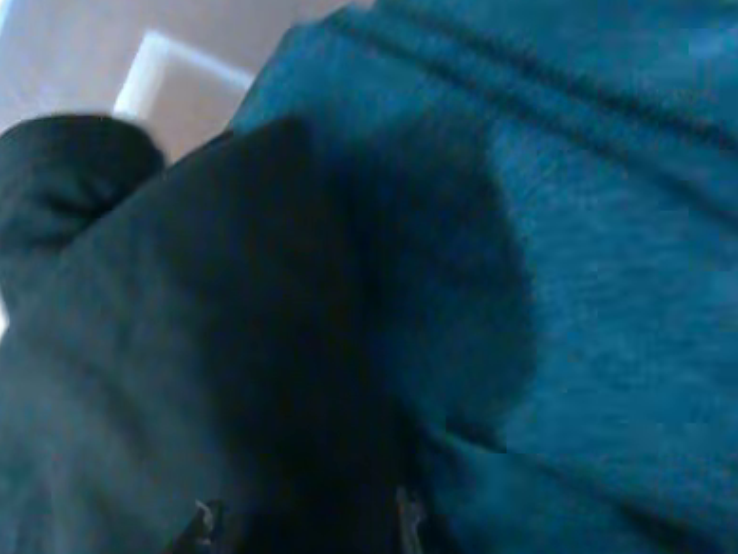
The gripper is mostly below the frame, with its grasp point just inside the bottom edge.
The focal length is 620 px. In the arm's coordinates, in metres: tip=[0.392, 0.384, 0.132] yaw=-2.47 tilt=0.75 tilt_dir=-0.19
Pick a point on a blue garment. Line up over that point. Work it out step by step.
Blue garment: at (608, 135)
Going straight down, the gripper lands at: (295, 529)
Gap right in the picture: about 0.045 m
Gap up in the picture: about 0.069 m
Picture right, in the arm's axes = (cos(yaw), sin(yaw)) = (cos(-2.47), sin(-2.47)) = (-0.783, -0.622)
Picture up, in the arm's axes = (-sin(yaw), cos(yaw)) = (0.622, -0.783)
Move = gap right * picture right + gap up * picture up = 0.045 * (-0.783, -0.622) + 0.069 * (0.622, -0.783) = (0.008, -0.082) m
Target = tip + move = (0.392, 0.384) + (0.008, -0.082) = (0.400, 0.302) m
Length of the move = sqrt(0.008^2 + (-0.082)^2) = 0.082 m
Lined up before the move (within 0.02 m)? 0.082 >= 0.02, so no
